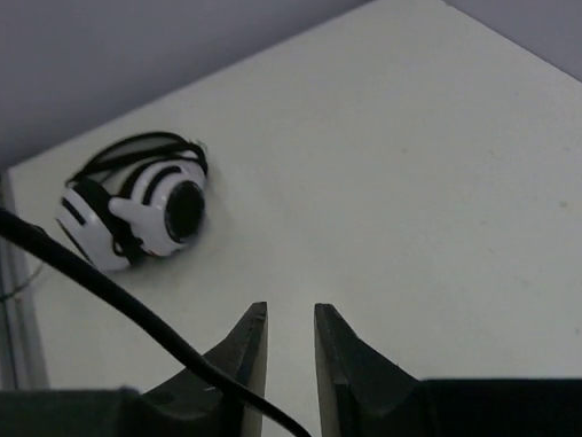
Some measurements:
Operator: Let me check the distance from the black-and-white headphones near x=141, y=210 to point x=579, y=135.
Robot: Between the black-and-white headphones near x=141, y=210 and point x=579, y=135, the distance is 48.6 cm.
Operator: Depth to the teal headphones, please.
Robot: I can't find the teal headphones in this picture.
